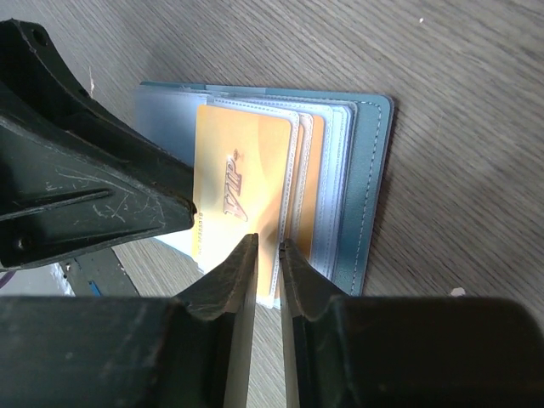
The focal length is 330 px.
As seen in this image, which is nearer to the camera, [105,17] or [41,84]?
[41,84]

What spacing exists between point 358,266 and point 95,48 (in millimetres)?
242

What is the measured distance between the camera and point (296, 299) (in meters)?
0.078

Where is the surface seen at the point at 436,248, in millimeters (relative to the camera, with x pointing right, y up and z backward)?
(59, -16, -120)

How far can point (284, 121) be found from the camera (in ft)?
0.446

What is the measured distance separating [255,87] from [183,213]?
0.069 m

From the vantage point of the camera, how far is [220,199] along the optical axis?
166 mm

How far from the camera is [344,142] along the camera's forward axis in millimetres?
125

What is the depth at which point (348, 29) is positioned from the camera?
4.98 inches

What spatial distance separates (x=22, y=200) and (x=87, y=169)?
33 mm

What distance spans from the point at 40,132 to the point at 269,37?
0.102 metres

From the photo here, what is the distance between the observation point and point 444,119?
0.365 ft

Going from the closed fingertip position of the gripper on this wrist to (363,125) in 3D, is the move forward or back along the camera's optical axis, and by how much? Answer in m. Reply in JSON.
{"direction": "back", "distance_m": 0.026}

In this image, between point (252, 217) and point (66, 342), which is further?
point (252, 217)

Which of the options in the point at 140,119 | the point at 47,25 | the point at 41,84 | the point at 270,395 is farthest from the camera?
the point at 47,25

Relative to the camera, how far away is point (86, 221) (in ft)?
0.479

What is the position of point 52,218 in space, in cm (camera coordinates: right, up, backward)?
(-9.6, -0.6, -14.4)

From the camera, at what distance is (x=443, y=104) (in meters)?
0.111

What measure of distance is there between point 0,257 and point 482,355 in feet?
0.551

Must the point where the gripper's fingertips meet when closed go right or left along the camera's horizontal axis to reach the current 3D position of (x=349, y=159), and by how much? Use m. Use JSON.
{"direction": "right", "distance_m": 0.032}

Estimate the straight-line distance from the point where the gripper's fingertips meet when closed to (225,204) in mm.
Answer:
31

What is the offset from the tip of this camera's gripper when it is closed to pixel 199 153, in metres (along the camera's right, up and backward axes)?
(-0.035, 0.043, -0.019)

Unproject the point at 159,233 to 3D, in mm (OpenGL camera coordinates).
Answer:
(-52, -13, -151)

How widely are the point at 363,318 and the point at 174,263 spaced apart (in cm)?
20.9

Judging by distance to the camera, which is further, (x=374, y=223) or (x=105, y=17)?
(x=105, y=17)

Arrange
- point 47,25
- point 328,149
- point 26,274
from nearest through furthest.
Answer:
point 328,149 < point 47,25 < point 26,274

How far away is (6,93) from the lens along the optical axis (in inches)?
4.90
